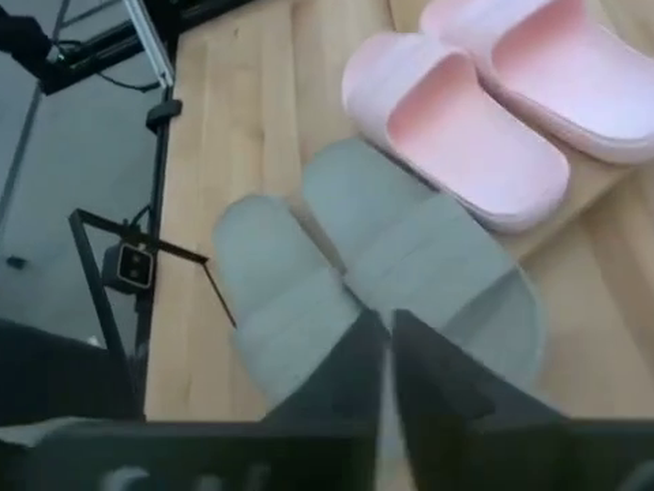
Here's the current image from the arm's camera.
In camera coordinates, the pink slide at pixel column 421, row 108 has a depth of 370mm.
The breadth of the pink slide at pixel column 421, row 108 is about 86mm.
